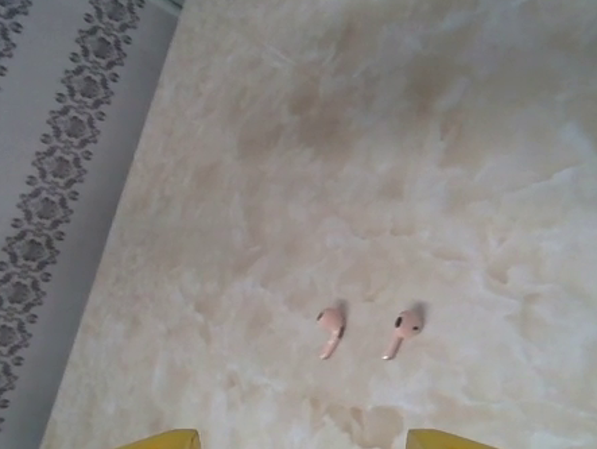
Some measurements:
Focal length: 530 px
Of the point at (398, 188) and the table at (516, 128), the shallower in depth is the table at (516, 128).
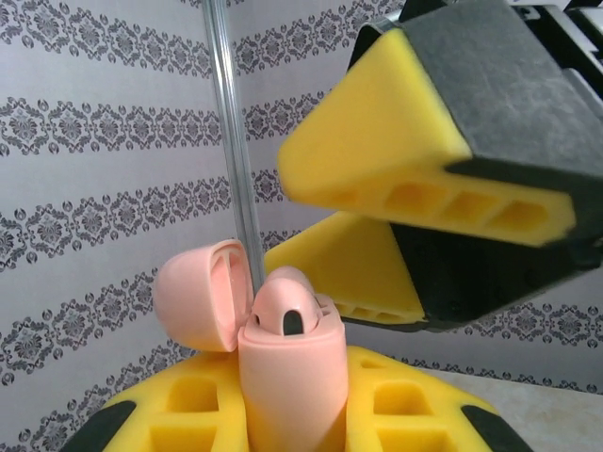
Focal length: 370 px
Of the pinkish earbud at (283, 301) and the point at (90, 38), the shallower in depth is the pinkish earbud at (283, 301).
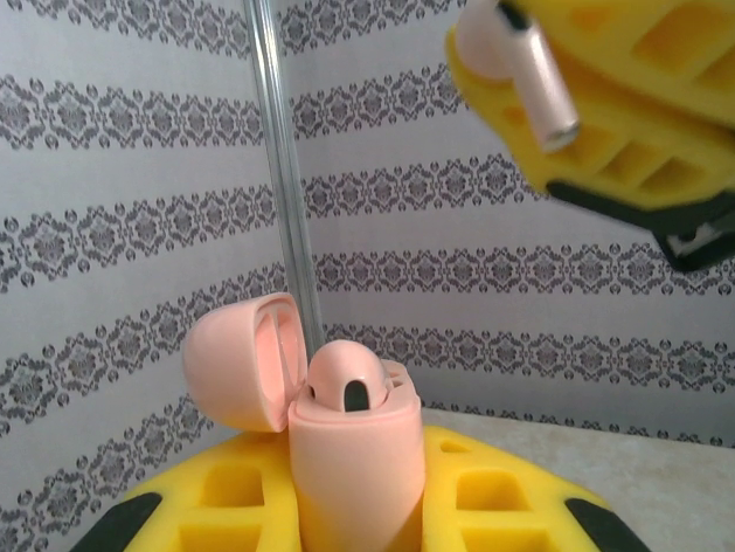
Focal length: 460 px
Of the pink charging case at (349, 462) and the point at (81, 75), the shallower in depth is the pink charging case at (349, 462).
